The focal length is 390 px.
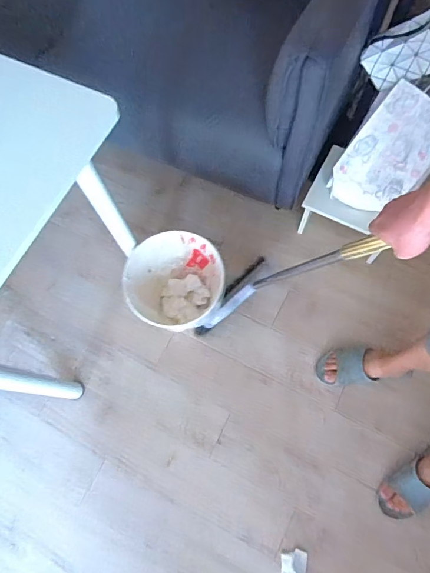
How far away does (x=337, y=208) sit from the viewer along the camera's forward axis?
117.2 cm

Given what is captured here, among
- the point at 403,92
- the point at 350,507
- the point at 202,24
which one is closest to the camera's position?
the point at 403,92

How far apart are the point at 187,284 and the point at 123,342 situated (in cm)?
28.3

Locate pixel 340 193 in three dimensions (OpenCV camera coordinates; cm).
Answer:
(37.0, -27.3, 115.0)

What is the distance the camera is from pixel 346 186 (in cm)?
113.4

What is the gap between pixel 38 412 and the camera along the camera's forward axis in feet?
3.940

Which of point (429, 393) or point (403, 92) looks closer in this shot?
point (403, 92)

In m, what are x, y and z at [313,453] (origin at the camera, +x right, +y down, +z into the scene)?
(0.291, 0.498, 1.162)

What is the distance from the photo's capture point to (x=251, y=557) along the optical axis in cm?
107.2

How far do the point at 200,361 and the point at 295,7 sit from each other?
46.41 inches

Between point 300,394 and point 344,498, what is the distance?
12.03 inches

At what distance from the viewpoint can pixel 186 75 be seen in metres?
1.363

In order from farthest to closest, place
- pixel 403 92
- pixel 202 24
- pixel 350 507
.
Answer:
pixel 202 24 → pixel 350 507 → pixel 403 92

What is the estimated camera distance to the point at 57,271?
1.342 metres

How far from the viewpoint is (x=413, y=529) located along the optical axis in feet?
3.566

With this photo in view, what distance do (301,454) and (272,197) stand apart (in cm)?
78.7

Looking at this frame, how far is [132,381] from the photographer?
4.033ft

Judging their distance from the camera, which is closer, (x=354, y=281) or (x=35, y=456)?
(x=35, y=456)

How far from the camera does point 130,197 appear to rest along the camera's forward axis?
140.3cm

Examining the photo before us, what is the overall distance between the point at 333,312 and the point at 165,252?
587 mm

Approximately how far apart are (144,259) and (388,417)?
870mm

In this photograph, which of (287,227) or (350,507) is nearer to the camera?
(350,507)

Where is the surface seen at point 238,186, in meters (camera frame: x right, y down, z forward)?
(0.075, -0.313, 1.227)
